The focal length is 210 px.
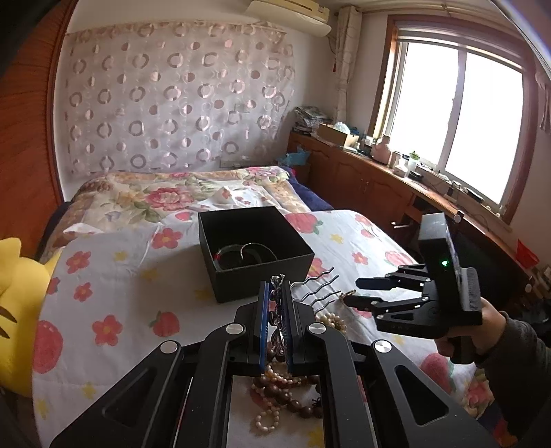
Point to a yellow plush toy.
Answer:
(14, 310)

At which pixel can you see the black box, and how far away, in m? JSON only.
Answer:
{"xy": [255, 250], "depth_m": 0.321}

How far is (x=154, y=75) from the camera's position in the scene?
1212 millimetres

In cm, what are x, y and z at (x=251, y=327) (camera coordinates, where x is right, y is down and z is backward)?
(-1.0, 4.0, -8.5)

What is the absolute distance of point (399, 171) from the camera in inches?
51.00

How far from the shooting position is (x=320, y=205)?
3.838 ft

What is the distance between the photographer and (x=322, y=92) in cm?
201.4

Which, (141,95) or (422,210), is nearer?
(422,210)

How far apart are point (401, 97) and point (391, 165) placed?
0.802m

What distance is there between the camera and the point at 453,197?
1133 millimetres

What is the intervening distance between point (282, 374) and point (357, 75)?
8.068 feet

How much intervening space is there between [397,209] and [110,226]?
163.5 centimetres

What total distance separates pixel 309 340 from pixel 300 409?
13.9 centimetres

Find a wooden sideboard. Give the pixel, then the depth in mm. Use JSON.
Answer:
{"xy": [379, 179], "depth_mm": 1364}

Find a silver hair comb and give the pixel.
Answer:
(280,310)

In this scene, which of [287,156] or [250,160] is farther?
[250,160]

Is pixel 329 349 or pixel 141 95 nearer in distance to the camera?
pixel 329 349

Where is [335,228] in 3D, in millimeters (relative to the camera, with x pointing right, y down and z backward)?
(130, -12, -444)

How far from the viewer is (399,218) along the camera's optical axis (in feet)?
4.156

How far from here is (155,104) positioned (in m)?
1.388

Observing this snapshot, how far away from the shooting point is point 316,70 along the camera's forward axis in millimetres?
1817
